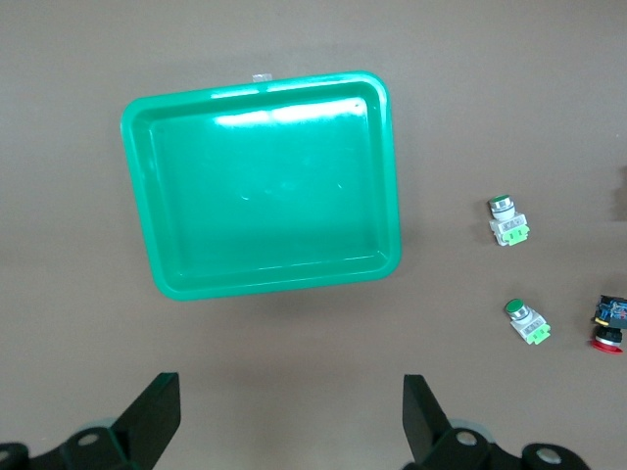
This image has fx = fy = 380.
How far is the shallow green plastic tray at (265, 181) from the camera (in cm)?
48.3
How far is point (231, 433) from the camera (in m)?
0.590
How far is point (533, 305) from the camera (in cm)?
54.9
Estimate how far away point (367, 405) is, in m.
0.581
